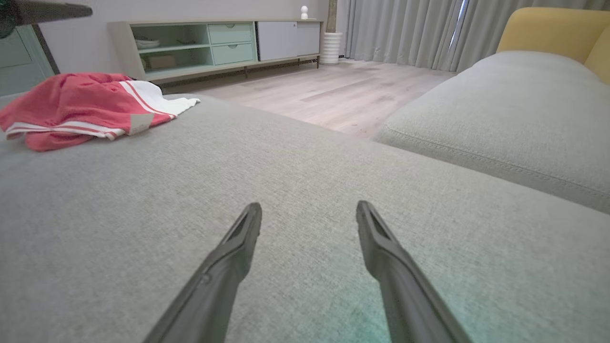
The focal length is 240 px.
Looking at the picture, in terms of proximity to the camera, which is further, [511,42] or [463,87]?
[511,42]

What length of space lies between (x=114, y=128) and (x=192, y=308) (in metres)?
0.296

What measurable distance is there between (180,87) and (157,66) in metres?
0.238

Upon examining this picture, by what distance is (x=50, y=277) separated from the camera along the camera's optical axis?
12.2 cm

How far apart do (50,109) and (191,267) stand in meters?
0.333

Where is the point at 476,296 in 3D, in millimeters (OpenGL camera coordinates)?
(83, -51, -110)

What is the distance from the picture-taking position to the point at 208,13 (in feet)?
6.580

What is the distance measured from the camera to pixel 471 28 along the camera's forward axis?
2.580 meters

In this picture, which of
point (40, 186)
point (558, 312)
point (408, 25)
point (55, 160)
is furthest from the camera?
point (408, 25)

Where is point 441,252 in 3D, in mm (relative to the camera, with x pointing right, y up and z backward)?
(77, -35, -132)

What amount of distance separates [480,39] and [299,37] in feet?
6.750

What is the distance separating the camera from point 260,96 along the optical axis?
1815 mm

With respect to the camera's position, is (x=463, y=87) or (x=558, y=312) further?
(x=463, y=87)

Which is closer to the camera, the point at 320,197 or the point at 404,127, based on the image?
the point at 320,197

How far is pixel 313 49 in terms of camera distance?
2659mm

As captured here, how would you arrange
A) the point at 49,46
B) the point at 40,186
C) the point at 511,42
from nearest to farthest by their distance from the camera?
the point at 40,186, the point at 49,46, the point at 511,42

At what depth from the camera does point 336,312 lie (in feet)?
0.342

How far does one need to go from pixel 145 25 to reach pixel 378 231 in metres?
2.094

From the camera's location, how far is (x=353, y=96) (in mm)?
1839

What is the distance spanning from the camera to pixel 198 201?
0.168 meters

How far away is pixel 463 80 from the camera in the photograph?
68.0 cm

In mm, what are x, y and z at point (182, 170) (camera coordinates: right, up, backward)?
(-107, 18, -204)

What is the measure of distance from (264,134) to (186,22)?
1.964 m
